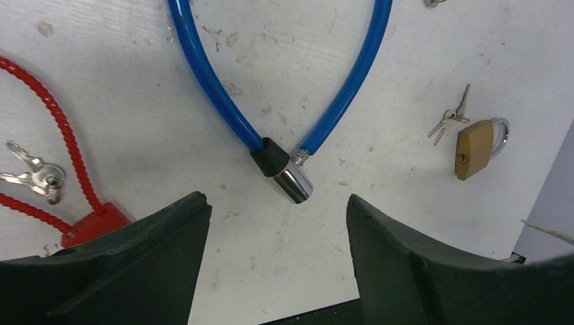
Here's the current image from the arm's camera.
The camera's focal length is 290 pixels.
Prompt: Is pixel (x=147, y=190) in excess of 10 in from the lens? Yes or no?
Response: No.

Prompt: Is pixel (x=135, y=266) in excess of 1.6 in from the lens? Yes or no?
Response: Yes.

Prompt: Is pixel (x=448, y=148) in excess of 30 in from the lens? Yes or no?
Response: No.

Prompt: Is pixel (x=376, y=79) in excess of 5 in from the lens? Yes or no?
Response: Yes.

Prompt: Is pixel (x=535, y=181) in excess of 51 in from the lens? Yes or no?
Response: No.

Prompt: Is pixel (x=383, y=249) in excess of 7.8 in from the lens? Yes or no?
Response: No.

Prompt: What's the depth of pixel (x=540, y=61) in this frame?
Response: Roughly 15.6 in.

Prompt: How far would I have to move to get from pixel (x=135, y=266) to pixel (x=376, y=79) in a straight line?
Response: I'd say 9.8 in.

